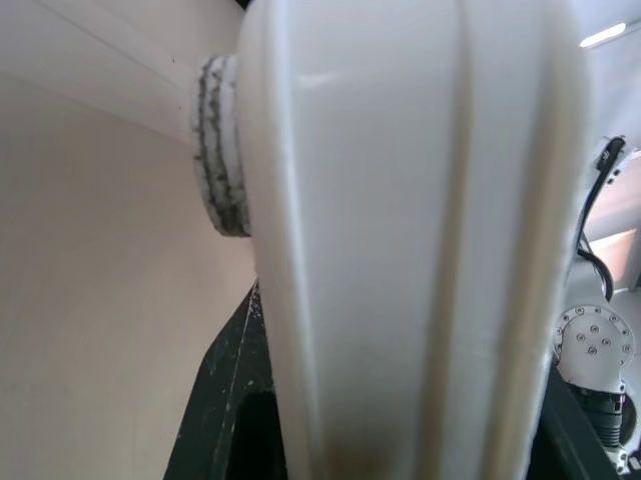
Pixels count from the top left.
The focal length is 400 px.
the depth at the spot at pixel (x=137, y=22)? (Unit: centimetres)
22.1cm.

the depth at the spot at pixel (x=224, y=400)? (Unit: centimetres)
6.1cm.

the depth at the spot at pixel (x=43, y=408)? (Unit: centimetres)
10.7cm.

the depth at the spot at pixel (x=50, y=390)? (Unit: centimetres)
11.0cm.

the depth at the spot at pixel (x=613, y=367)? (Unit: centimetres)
29.0cm.

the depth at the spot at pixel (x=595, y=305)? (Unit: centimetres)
30.3cm.

